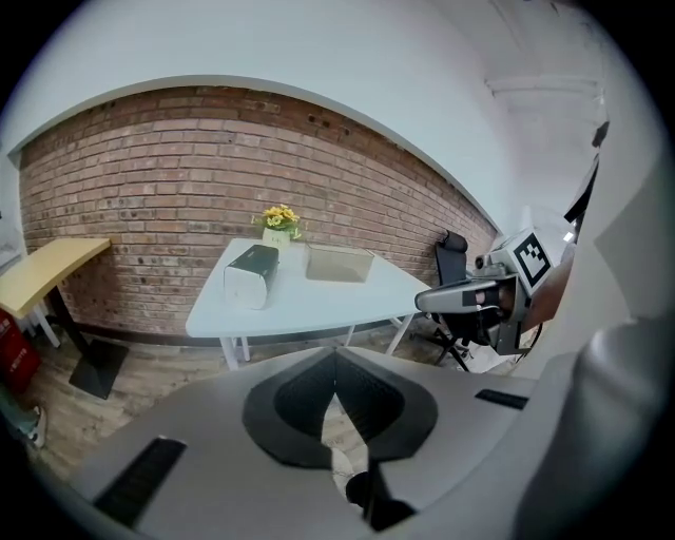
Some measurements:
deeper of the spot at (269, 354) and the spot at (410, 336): the spot at (410, 336)
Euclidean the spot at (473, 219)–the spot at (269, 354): 94 inches
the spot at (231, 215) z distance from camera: 25 inches
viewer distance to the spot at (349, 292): 18 inches
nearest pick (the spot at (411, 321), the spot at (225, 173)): the spot at (225, 173)
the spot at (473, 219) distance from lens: 58 inches
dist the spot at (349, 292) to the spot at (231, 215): 25 inches
